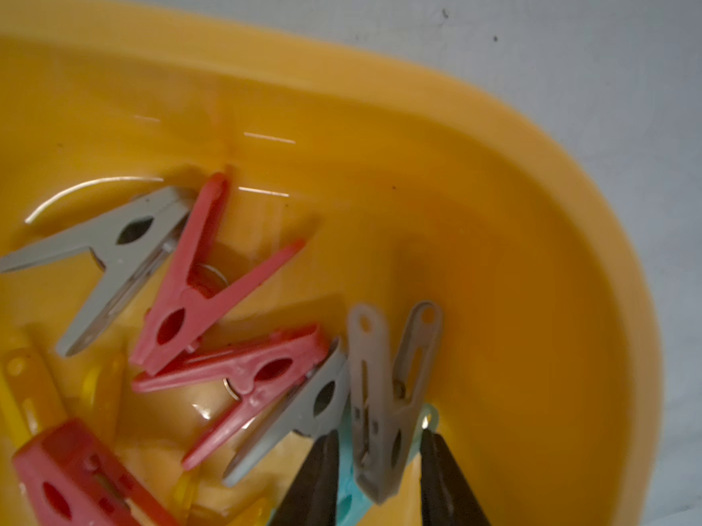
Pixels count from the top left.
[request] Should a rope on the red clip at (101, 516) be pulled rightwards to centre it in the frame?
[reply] yes
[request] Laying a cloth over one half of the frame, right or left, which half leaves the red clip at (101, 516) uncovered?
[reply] right
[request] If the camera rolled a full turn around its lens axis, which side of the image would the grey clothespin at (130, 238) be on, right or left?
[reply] left
